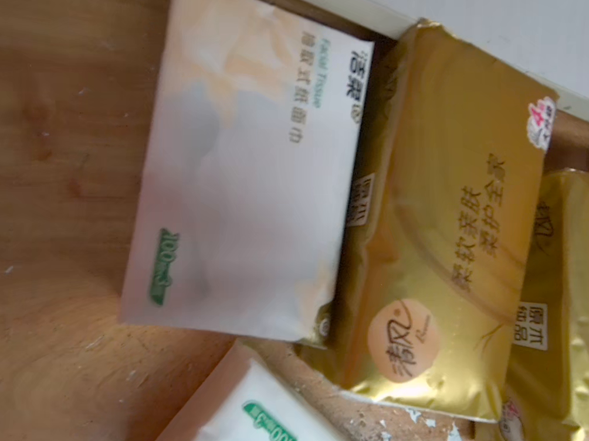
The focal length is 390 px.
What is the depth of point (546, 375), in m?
0.205
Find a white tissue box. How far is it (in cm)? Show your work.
Position in the image: (265, 77)
Opposite edges: (221, 331), (274, 7)
Span in pixels = sqrt((274 - 221)^2 + (331 - 7)^2) = 328 px
True span: about 12.8 cm
Depth = focal length * true span / span in pixels = 390 * 12.8 / 328 = 15.2 cm
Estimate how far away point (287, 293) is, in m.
0.166
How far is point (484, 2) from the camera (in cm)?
18.6
